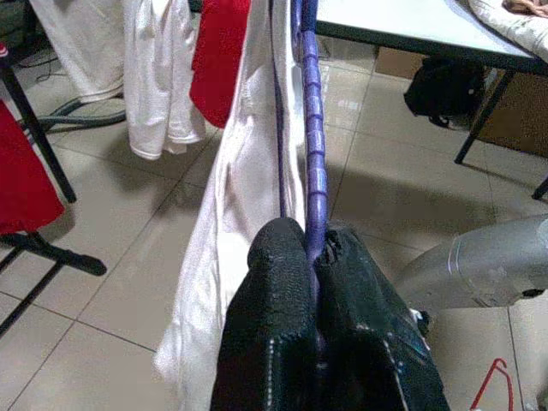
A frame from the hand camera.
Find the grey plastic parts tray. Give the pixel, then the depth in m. not visible
At which pixel can you see the purple bar, and how far away, in m? column 312, row 128, 0.097 m
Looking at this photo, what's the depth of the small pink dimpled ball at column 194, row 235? not found
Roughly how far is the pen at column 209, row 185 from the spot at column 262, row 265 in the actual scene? not in frame
I need to know if the spot at column 257, row 68 is closer than 0.26 m to the camera. Yes or no? yes
